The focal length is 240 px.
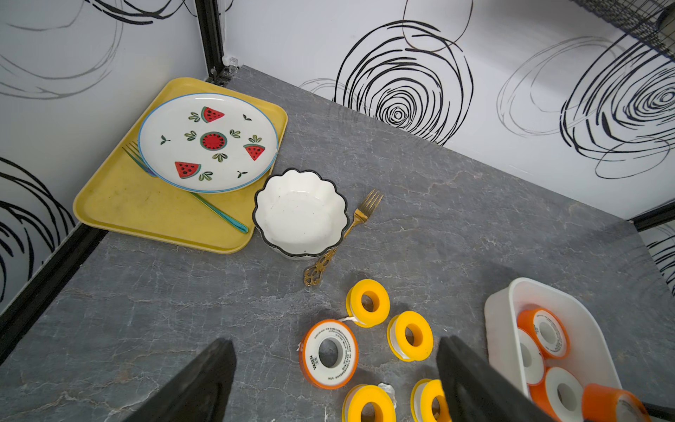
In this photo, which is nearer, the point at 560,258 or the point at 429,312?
the point at 429,312

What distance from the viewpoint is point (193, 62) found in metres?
0.49

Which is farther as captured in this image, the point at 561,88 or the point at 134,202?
the point at 561,88

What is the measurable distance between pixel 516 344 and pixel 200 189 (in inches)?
18.91

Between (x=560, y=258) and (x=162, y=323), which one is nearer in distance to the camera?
(x=162, y=323)

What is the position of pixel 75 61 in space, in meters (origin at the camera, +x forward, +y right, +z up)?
(0.284, -0.313, 0.172)

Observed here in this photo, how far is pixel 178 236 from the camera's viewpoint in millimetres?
323

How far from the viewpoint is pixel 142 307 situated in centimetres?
27.9

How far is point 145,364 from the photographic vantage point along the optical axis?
255mm

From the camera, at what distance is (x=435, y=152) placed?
1.876 feet

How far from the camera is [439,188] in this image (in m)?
0.52

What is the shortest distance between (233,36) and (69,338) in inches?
21.98

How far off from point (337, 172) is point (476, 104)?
0.36m

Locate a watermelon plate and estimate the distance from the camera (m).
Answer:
(208,142), 0.399 m

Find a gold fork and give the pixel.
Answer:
(351,226)

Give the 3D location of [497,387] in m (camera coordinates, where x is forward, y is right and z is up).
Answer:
(0.065, 0.045, -0.045)

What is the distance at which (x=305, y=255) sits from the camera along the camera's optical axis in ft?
1.04

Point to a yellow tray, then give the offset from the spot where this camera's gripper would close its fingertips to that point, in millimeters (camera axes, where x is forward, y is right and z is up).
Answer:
(146, 212), offset (232, -262, 52)

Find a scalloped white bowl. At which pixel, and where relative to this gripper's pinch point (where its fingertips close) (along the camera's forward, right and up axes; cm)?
[299, 215], offset (28.5, -5.8, 4.6)

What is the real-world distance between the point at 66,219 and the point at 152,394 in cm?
25.7

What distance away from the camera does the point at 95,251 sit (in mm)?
292
